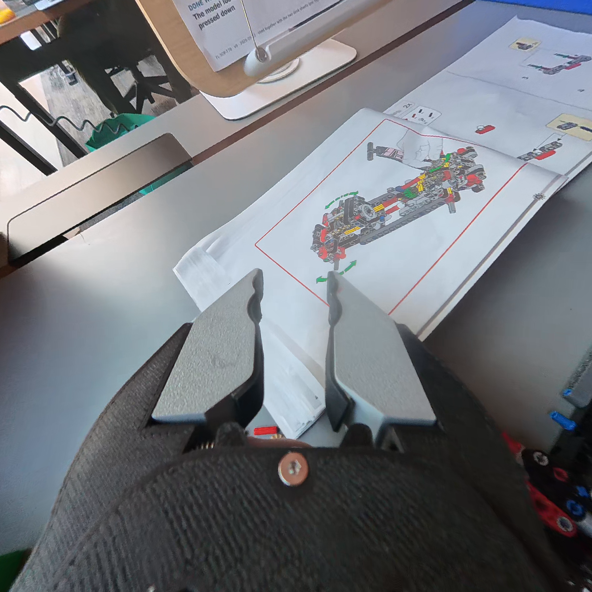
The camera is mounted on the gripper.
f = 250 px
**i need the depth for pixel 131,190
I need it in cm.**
It's about 32.2 cm away.

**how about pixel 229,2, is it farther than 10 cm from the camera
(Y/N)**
Y

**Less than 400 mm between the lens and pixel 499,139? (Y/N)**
Y

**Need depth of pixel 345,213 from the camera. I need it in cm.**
About 21.9 cm from the camera.

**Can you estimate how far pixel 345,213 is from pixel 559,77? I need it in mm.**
Roughly 286 mm in a straight line.

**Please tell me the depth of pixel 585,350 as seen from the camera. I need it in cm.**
15.1 cm or so.

